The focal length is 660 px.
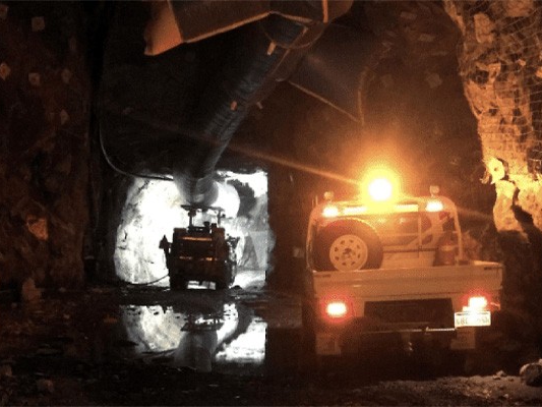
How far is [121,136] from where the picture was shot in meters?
19.5

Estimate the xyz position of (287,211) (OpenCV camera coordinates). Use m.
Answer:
(0.47, 0.22, 19.02)

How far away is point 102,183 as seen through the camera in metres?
20.4

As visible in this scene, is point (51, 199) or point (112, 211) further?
point (112, 211)

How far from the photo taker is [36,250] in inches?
599

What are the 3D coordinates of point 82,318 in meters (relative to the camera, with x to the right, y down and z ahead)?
(-3.45, 2.12, 11.99)

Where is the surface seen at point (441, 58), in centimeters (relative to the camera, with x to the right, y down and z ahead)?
(342, -290, 1313)

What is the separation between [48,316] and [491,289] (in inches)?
309

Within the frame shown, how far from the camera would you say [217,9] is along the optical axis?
31.6ft

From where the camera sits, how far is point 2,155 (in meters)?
14.2

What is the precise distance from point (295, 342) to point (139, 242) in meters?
16.4

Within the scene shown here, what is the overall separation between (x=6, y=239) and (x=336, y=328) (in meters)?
9.16

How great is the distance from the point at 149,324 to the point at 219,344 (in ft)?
7.98

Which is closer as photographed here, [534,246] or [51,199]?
[534,246]

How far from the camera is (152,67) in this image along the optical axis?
16.8 meters

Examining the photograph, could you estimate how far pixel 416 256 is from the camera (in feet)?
30.5

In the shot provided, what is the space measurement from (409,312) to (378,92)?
730 cm

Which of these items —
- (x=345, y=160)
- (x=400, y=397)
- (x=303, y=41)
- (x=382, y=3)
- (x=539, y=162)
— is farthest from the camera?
(x=345, y=160)

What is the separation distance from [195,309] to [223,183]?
13.9 m

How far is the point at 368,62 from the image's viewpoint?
44.5 feet

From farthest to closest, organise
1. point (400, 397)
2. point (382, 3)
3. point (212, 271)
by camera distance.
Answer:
1. point (212, 271)
2. point (382, 3)
3. point (400, 397)

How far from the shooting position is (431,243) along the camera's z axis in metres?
9.29
